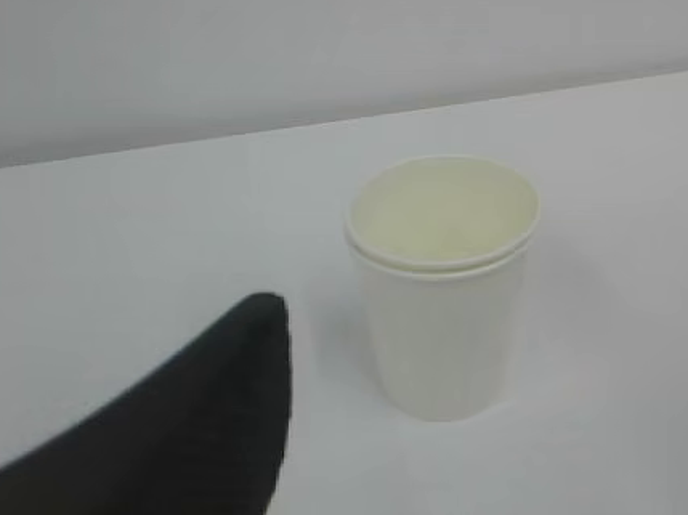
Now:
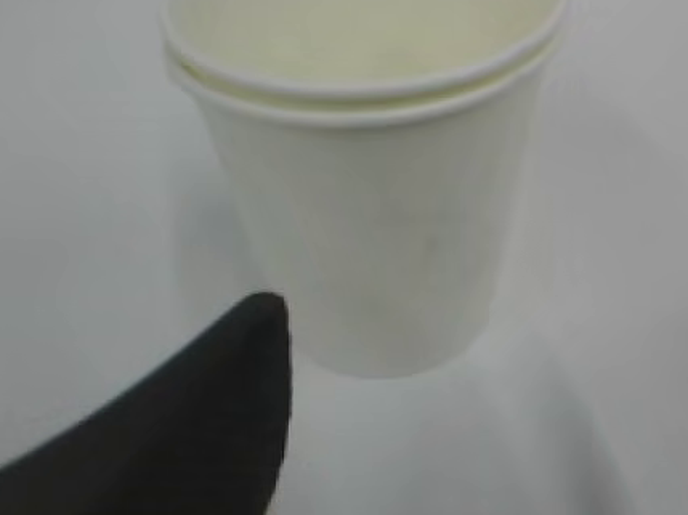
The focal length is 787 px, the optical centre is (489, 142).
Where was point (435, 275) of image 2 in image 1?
[471, 358]
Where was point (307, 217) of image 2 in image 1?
[409, 325]
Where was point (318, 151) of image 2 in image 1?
[419, 292]
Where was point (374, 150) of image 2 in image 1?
[446, 292]
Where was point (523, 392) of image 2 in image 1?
[520, 430]
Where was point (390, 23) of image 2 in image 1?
[445, 215]
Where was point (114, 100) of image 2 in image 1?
[259, 250]
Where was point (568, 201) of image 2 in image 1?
[550, 317]
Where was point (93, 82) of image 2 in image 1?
[244, 238]
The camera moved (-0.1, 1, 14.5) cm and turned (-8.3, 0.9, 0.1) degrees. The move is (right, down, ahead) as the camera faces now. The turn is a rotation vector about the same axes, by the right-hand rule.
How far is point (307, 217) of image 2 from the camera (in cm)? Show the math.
In image 1: (409, 325)
Lens distortion: small
Without the rotation = (409, 325) rotated by (8.3, -0.9, -0.1) degrees = (399, 208)
Parallax in x = 399 − 307 = 92 px
Pixels from centre = 399 − 489 = -90 px
Depth = (focal length × move right − pixels from centre × move ahead) ÷ parallax = (787 × (-0.1) − (-90) × 14.5) ÷ 92 = (-78.7 − (-1305)) ÷ 92 = 1226.3 ÷ 92 = 13.3 cm
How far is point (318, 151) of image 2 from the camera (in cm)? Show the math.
In image 1: (419, 292)
Lens distortion: small
Without the rotation = (419, 292) rotated by (8.3, -0.9, -0.1) degrees = (408, 177)
Parallax in x = 408 − 318 = 90 px
Pixels from centre = 408 − 489 = -81 px
Depth = (focal length × move right − pixels from centre × move ahead) ÷ parallax = (787 × (-0.1) − (-81) × 14.5) ÷ 90 = (-78.7 − (-1174.5)) ÷ 90 = 1095.8 ÷ 90 = 12.2 cm
